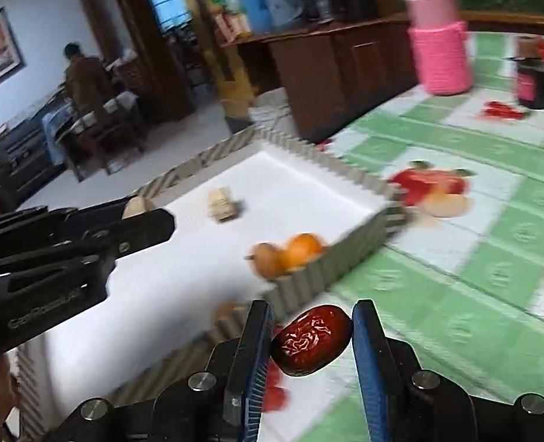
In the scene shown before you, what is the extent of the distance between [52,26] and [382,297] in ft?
17.475

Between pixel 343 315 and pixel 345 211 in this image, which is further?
pixel 345 211

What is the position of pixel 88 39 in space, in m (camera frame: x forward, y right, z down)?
(4.047, -2.570, -2.457)

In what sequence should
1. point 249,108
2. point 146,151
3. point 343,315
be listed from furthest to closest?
point 146,151
point 249,108
point 343,315

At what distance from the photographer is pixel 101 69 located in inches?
112.79

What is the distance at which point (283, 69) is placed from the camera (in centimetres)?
169.0

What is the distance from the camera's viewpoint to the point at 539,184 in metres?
0.260

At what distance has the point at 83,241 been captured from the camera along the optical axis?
6.01 inches

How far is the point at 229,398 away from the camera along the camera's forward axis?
0.247 feet

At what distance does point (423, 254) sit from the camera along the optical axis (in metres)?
0.254

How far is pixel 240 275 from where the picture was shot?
0.290m

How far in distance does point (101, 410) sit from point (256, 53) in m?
2.217

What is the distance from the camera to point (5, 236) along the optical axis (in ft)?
0.526

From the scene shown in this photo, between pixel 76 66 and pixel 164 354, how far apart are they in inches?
129.60

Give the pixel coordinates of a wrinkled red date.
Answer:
(311, 339)

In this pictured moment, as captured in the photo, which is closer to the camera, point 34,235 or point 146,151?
point 34,235

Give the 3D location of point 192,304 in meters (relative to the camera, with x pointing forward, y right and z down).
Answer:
(0.281, -0.064, 0.066)

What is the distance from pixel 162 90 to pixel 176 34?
1.009 meters
